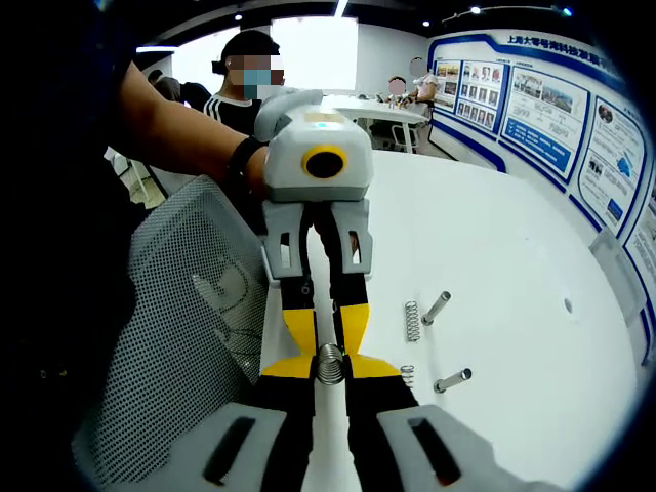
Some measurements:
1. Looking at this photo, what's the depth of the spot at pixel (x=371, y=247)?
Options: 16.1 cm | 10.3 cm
16.1 cm
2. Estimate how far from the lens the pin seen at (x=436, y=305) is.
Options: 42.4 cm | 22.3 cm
22.3 cm
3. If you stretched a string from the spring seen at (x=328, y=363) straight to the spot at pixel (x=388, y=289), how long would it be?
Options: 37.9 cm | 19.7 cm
19.7 cm
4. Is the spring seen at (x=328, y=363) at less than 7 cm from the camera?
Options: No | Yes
No
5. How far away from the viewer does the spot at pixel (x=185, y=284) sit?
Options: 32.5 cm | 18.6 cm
18.6 cm
